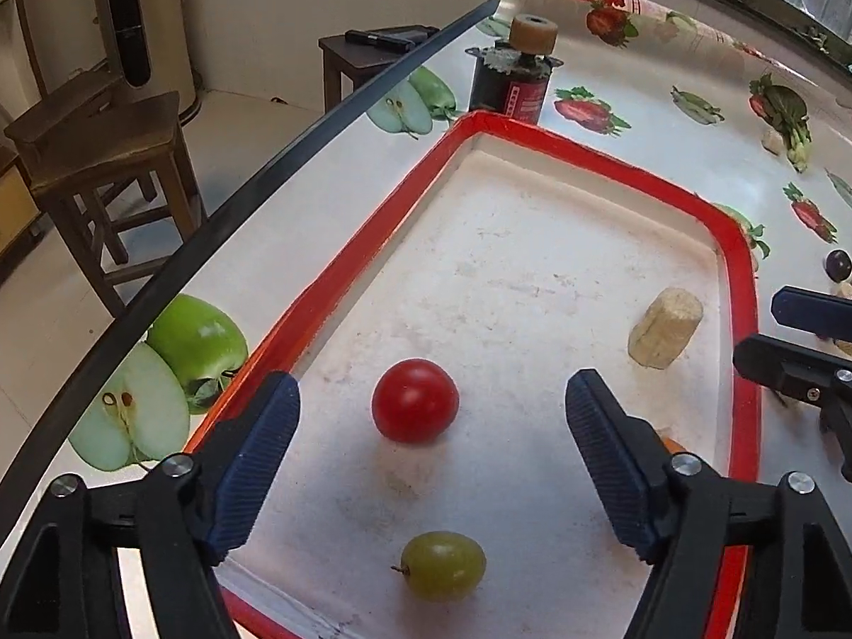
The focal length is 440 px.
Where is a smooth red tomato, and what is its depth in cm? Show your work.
Location: (416, 398)
Edge pixels: (384, 373), (441, 431)
Size in pixels = √((441 − 384)² + (431 − 373)²) = 81 px
Real size ≈ 3.0 cm
Distance = focal length × real size / size in pixels = 440 × 3.0 / 81 = 16.3 cm
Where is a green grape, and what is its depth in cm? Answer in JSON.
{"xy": [443, 564], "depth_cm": 11.3}
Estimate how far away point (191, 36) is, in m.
1.597
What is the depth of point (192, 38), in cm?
160.6
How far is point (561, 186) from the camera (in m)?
0.285
